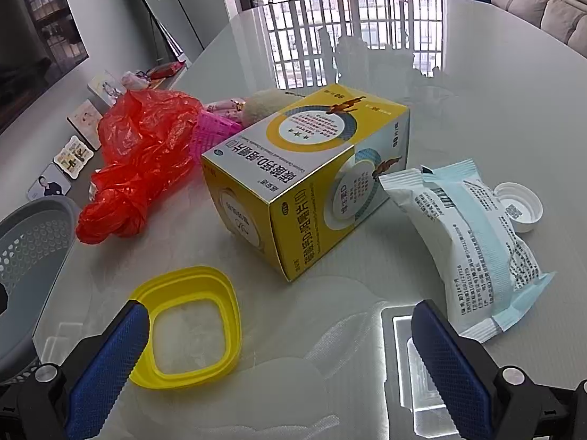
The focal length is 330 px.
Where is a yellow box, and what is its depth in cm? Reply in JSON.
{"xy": [294, 181], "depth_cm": 15.0}
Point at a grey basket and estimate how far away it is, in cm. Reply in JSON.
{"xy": [26, 251], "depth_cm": 38.9}
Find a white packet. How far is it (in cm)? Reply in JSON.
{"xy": [492, 277], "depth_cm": 13.6}
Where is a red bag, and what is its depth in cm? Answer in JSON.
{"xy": [144, 135], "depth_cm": 25.5}
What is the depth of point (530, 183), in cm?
20.8
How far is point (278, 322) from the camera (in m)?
0.18
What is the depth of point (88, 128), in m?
1.13
